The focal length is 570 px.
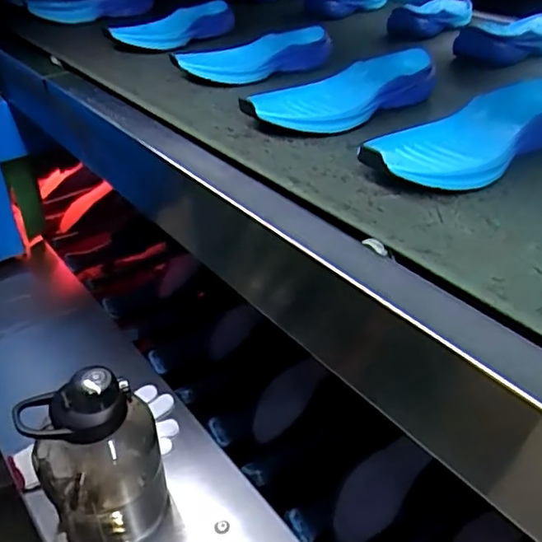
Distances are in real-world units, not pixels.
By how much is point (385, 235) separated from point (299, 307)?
294 millimetres

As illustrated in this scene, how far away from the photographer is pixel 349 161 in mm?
568

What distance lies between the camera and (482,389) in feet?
2.38

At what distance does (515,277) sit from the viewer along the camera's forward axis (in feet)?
1.34

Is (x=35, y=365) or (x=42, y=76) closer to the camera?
(x=42, y=76)

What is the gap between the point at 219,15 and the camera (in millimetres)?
953

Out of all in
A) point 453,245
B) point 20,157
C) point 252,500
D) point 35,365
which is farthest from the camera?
point 20,157

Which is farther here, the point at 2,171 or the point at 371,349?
the point at 2,171

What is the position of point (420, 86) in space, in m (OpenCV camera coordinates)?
(0.182, -0.224, 0.697)

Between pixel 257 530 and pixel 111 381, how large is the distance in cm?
26.2

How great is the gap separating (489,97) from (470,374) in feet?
1.11

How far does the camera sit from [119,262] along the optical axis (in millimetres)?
1253

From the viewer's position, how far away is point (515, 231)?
46.1 cm

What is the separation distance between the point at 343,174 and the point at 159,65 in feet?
1.33

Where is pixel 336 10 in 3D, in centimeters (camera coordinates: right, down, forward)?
(12.5, -49.8, 109.4)

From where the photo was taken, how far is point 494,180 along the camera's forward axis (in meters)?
0.52

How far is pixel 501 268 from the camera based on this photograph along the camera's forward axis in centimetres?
41.9

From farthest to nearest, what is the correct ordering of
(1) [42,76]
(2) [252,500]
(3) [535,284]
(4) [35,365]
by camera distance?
(4) [35,365]
(1) [42,76]
(2) [252,500]
(3) [535,284]

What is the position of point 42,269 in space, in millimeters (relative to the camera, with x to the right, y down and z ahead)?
(-453, -2, 1135)

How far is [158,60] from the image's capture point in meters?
0.83

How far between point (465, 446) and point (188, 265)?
0.57 meters

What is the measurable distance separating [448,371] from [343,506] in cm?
22.5

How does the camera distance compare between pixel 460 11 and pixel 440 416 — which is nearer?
pixel 440 416
